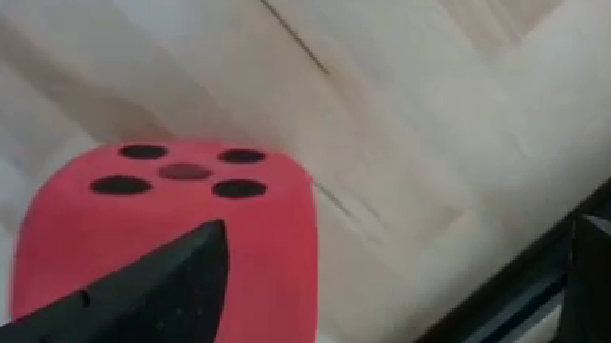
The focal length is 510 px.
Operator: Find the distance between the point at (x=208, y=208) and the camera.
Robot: 14.4 cm
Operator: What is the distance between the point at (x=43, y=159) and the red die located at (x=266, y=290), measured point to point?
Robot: 11.5 cm
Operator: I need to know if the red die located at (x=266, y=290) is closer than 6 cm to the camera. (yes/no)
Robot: no
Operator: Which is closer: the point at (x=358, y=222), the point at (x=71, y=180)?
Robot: the point at (x=71, y=180)
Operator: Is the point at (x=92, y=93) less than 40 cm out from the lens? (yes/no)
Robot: yes
